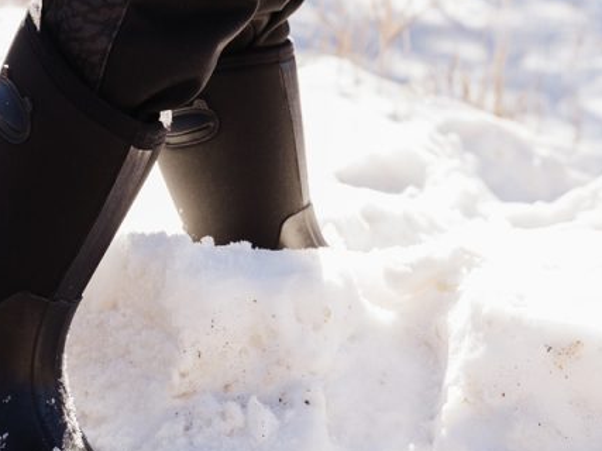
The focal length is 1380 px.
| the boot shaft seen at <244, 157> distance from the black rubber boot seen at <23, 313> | 9 in |
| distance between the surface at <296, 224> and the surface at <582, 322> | 8 in |
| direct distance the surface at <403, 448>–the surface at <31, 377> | 10 in |
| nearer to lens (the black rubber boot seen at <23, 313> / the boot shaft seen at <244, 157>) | The black rubber boot |
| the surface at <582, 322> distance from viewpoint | 36 in |
